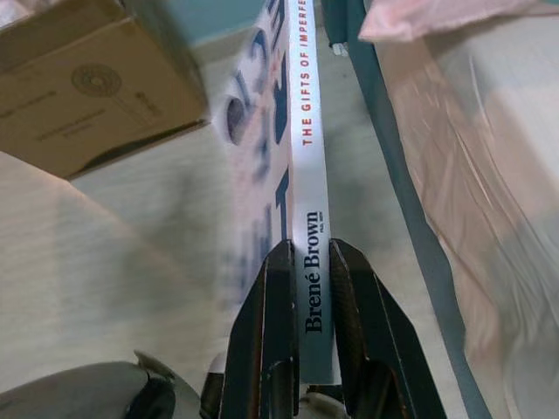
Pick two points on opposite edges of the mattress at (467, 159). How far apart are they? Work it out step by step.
Physical size ≈ 36.7 cm
Edge pixels: (467, 28), (467, 360)
Size in the image = 360 - 28 = 332 px
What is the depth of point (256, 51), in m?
0.196
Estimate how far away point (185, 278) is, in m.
0.807
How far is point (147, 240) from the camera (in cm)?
85.3
